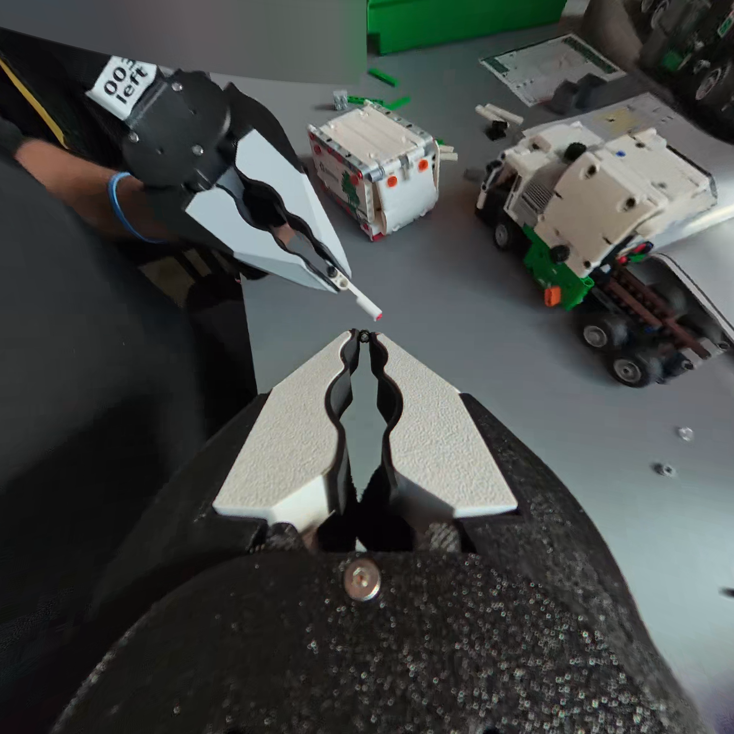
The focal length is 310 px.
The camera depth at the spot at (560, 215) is 0.217 m.
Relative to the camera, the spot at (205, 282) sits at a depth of 1.116 m.
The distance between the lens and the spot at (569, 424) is 0.226 m.
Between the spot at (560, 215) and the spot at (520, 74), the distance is 0.329 m.
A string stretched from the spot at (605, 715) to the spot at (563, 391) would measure 0.234 m.
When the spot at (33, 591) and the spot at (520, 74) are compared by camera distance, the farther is the spot at (520, 74).
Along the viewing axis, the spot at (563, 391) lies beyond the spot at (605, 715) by 0.199 m.
